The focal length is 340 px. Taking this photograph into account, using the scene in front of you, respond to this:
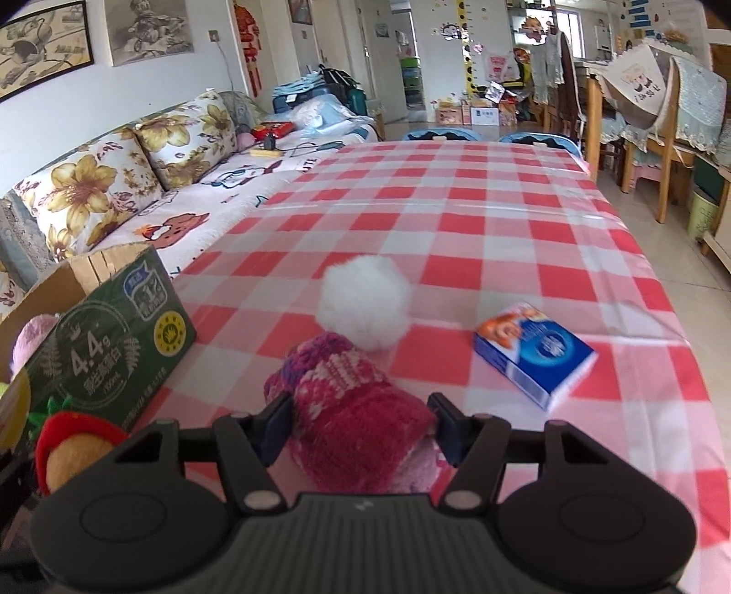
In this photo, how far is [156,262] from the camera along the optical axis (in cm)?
21.6

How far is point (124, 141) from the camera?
2.648 feet

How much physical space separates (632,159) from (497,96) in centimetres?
198.2

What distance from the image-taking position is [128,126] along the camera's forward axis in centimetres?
84.6

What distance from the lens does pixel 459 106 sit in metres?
2.83

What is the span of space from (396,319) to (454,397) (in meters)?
0.06

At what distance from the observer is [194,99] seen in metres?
1.07

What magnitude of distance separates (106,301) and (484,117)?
3550mm

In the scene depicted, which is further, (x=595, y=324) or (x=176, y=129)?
(x=176, y=129)

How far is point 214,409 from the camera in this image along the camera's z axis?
0.21 meters

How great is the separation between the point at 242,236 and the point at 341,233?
0.15 meters

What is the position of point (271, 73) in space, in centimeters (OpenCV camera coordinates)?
(-70.1, -185.2, 200.4)

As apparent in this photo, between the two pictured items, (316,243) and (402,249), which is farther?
(316,243)

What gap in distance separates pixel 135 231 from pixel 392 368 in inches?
37.17

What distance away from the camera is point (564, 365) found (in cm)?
16.4

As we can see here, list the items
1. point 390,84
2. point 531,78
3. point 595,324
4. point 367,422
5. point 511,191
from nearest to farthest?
point 367,422
point 595,324
point 511,191
point 531,78
point 390,84

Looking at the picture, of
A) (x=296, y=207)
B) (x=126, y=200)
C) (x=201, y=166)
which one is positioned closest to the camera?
(x=296, y=207)

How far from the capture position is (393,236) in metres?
0.35

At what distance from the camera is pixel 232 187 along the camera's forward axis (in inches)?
37.60

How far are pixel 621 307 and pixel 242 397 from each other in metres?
0.30

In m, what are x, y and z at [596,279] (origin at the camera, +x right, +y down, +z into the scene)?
(0.206, -0.036, 0.250)

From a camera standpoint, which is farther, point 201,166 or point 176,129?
point 201,166

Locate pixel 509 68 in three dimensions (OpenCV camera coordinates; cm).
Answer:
(143.0, -248.1, 245.7)
